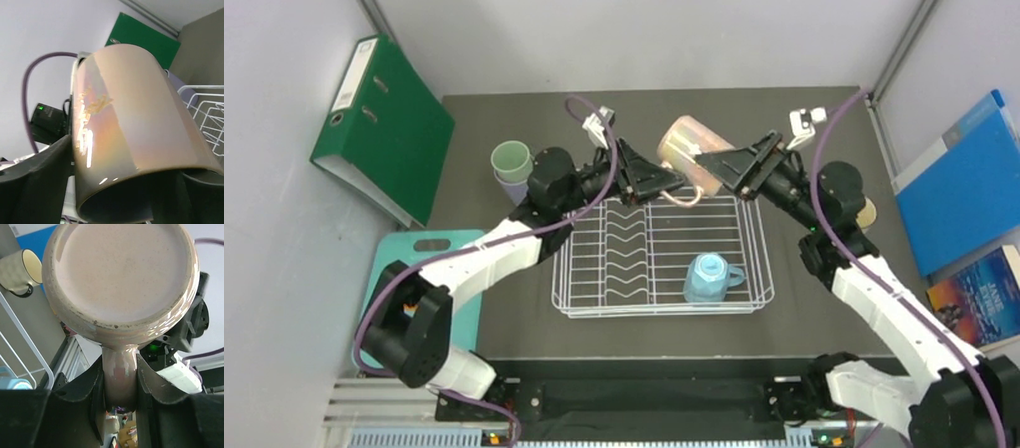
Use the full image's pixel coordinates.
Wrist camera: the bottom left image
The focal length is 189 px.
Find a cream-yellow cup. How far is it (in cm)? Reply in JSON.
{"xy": [20, 270], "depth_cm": 43.3}
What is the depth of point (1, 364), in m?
0.403
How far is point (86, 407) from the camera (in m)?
0.066
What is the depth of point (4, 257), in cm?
45.0
